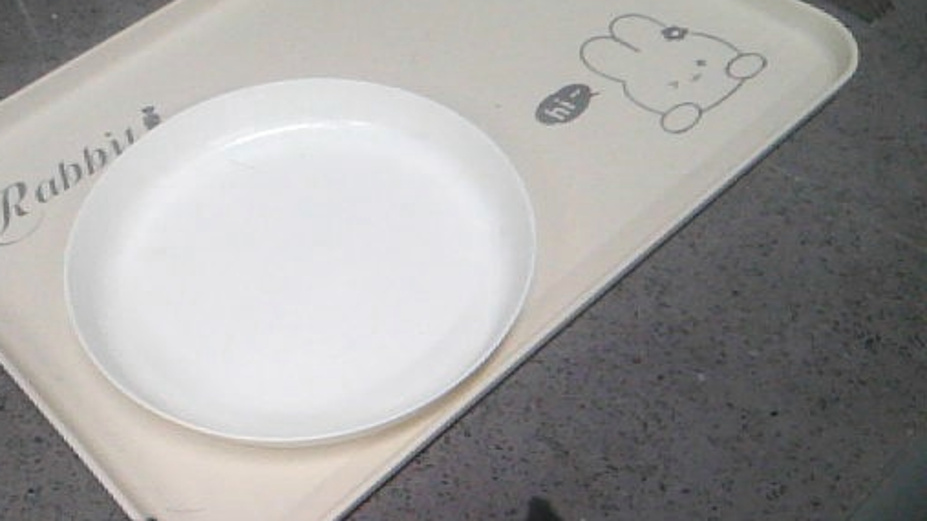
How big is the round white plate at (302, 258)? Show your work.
Real size ≈ 18.2 cm
Edge pixels: (66, 261), (532, 261)
Apparent size = 532 − 66 = 466 px
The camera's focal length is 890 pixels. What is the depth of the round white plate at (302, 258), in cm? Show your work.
Distance from the camera = focal length × real size ÷ apparent size = 890 × 18.2 ÷ 466 = 34.8 cm
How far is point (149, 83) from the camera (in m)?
0.441
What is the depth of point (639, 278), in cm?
35.3
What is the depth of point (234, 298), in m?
0.358
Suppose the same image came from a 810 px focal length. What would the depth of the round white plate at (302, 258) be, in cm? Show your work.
Distance from the camera = focal length × real size ÷ apparent size = 810 × 18.2 ÷ 466 = 31.6 cm
